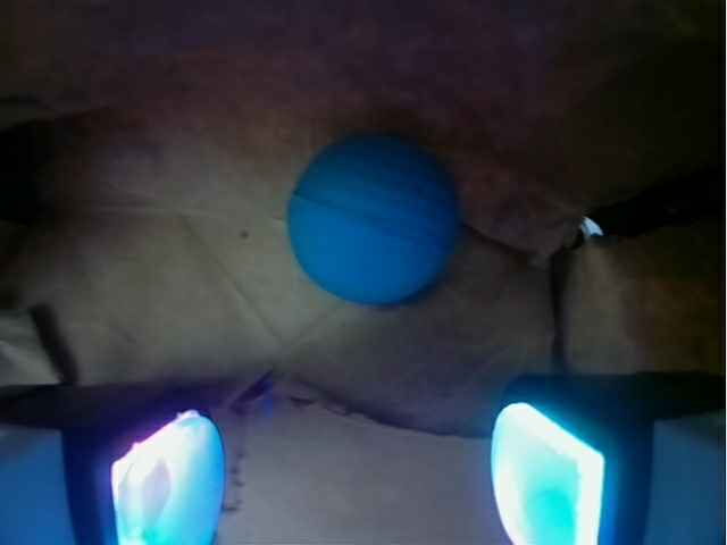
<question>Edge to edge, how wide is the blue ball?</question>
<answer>Just about 0.037 m.</answer>
